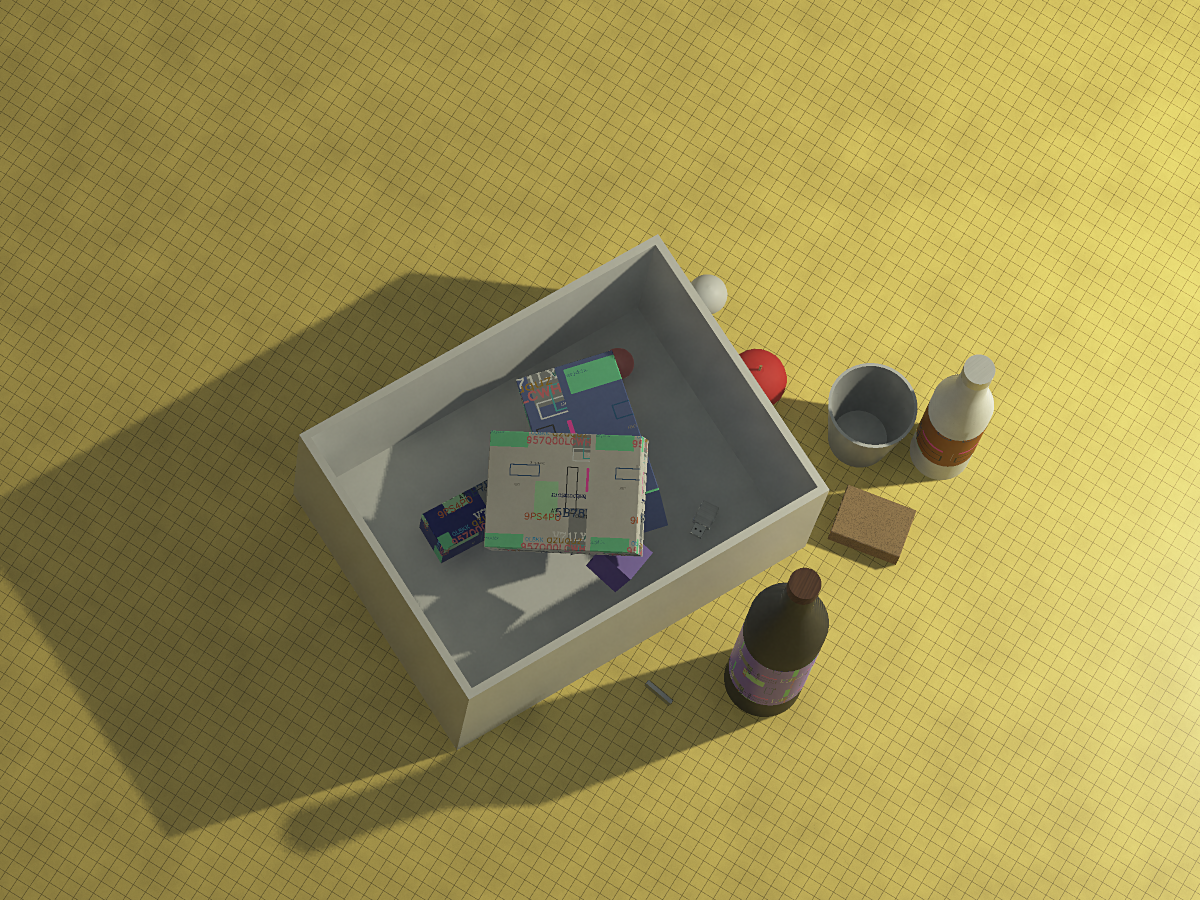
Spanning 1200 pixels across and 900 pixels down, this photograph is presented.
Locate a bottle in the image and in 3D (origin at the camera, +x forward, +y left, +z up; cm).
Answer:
[777,645], at (437.1, -16.3, -18.0)

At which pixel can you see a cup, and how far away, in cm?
(869, 413), 466.8 cm

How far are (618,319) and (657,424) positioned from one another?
0.378ft

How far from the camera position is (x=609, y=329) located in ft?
15.331

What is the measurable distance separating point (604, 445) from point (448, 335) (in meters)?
0.302

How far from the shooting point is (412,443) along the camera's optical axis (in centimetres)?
461.4

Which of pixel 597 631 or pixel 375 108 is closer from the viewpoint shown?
pixel 597 631

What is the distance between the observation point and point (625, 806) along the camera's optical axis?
14.814 feet

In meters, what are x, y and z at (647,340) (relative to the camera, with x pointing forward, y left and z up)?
(4.673, -0.047, 0.108)

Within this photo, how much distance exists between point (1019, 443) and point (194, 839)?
2.963 ft

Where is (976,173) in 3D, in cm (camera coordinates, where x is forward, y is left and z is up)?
(477.0, -37.8, 27.8)

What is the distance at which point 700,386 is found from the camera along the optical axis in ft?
15.191

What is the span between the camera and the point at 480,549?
4584 mm

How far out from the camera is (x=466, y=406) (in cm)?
463.2

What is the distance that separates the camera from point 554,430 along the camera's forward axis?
4.521 metres

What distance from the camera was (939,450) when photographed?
458.4cm

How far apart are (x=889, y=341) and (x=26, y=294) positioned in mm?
850
